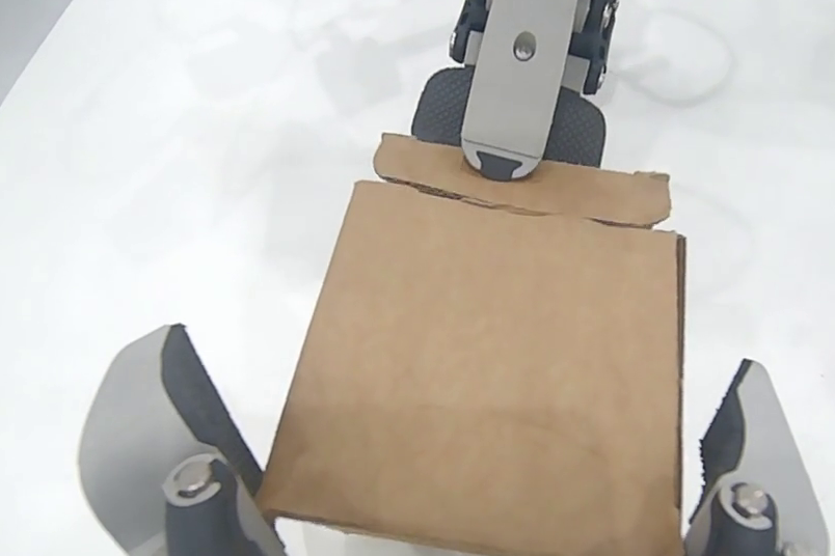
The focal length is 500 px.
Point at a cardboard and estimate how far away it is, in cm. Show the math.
Location: (487, 383)
Endpoints: (309, 326), (680, 381)
Size in the image = √((680 − 309)² + (381 − 326)²) = 375 px
Actual size ≈ 8.6 cm
Depth = focal length × actual size / size in the image = 500 × 8.6 / 375 = 11.5 cm
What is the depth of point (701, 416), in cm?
18.7
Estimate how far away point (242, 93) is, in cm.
23.6
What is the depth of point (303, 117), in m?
0.232
